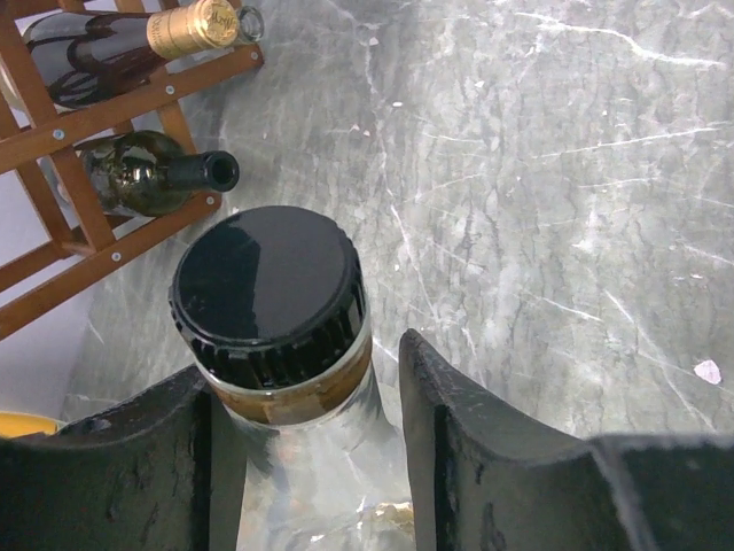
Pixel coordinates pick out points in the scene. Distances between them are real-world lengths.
Query: Can you estimate how far the point at [477, 350] is from the point at [485, 44]?
Result: 0.207 m
Query: Between the point at [299, 242] and the point at [485, 44], what's closest to the camera?
Result: the point at [299, 242]
Query: What depth does the camera see the point at [477, 350] at?
Result: 0.286 m
Query: Depth estimate for the point at [353, 47], please.
Result: 0.422 m
